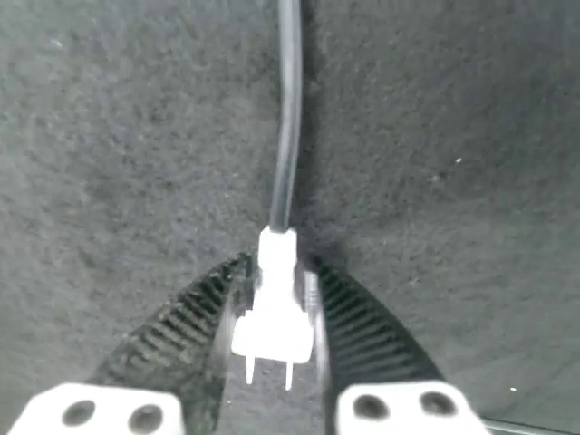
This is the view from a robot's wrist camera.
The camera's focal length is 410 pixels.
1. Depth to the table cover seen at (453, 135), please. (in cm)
Maybe 11cm.
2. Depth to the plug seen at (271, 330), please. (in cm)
Maybe 12cm.
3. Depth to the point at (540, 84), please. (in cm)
Maybe 10cm.
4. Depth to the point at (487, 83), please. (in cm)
Maybe 10cm.
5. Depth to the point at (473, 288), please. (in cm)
Maybe 14cm.
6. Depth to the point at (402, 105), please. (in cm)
Maybe 10cm.
